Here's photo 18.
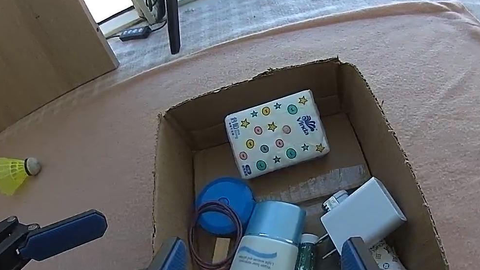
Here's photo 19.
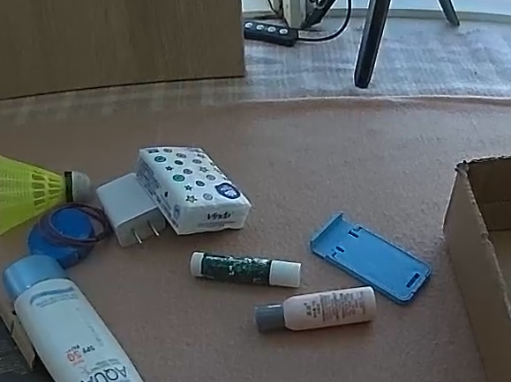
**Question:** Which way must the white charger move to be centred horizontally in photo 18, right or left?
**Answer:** Left.

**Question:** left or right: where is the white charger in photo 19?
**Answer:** Left.

